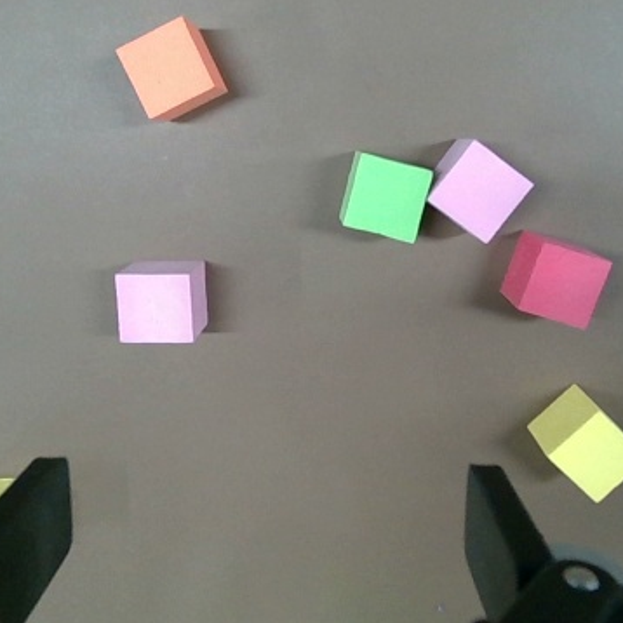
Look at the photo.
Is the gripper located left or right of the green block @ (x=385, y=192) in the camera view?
left
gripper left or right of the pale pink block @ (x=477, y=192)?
left
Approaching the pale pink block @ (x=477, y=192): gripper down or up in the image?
up
